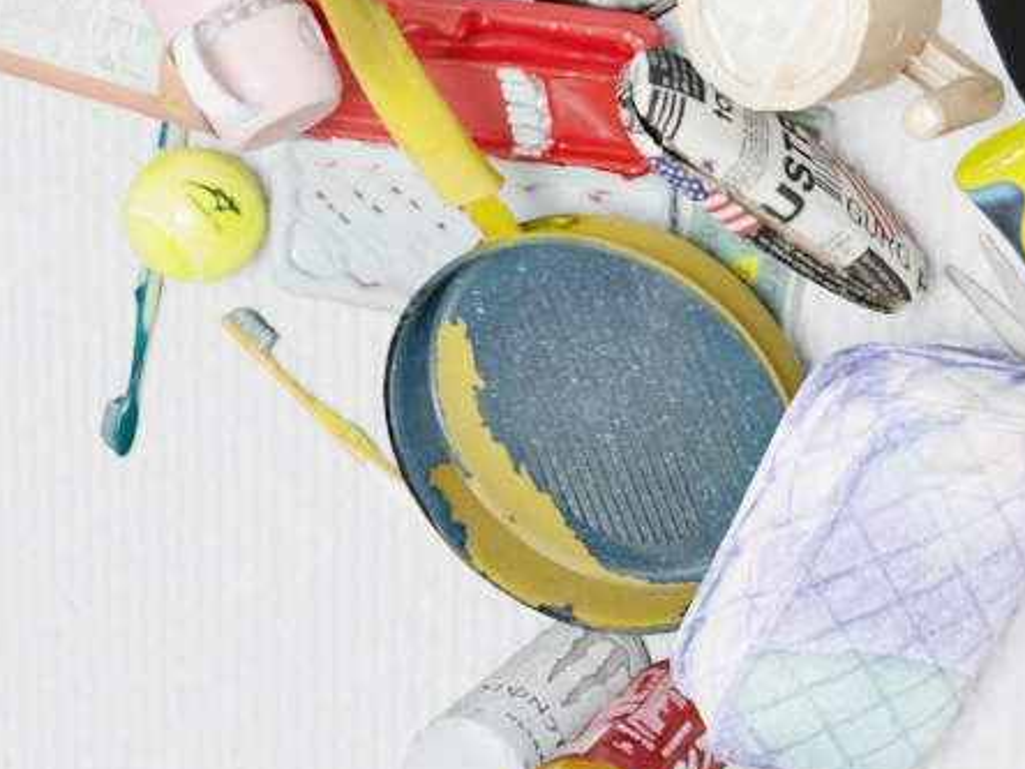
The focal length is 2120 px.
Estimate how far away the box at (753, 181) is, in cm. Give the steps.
Opposite edges: (620, 73), (925, 288)
Physical size ≈ 15.3 cm
Apparent size = √((925 − 620)² + (288 − 73)²) = 373 px
Distance = focal length × physical size / apparent size = 2120 × 15.3 / 373 = 87.0 cm
